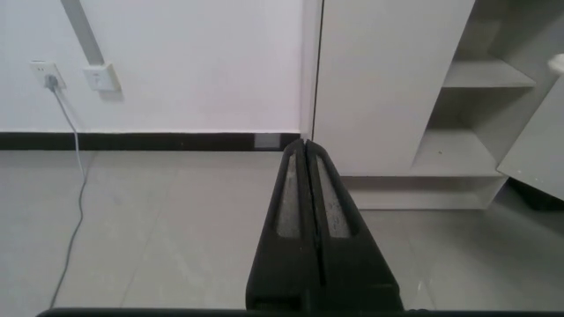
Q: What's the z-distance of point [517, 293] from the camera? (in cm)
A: 52.4 cm
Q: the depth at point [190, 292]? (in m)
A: 0.519 m
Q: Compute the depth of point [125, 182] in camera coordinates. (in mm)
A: 706 mm
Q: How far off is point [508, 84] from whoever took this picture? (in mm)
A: 499 mm
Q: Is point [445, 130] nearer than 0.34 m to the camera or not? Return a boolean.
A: false
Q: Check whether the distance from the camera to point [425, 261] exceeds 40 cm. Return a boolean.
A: true
